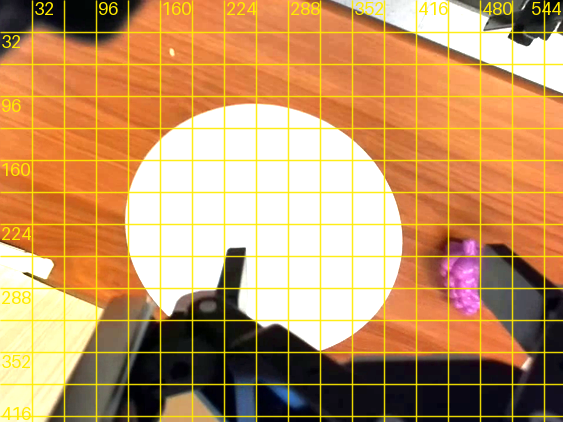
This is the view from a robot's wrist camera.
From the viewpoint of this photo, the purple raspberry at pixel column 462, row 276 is three hundred fifty-four millimetres away.
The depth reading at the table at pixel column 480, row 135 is three hundred fifty-two millimetres.
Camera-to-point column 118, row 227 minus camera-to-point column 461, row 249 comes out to seventy-seven millimetres.
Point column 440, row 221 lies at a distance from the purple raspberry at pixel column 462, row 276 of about fifty-four millimetres.
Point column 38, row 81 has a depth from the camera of three hundred ninety-seven millimetres.
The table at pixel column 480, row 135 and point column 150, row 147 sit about two hundred ninety millimetres from each other.
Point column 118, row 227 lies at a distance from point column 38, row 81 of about one hundred fifty-two millimetres.
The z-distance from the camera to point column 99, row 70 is three hundred eighty-four millimetres.
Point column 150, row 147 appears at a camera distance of four hundred three millimetres.
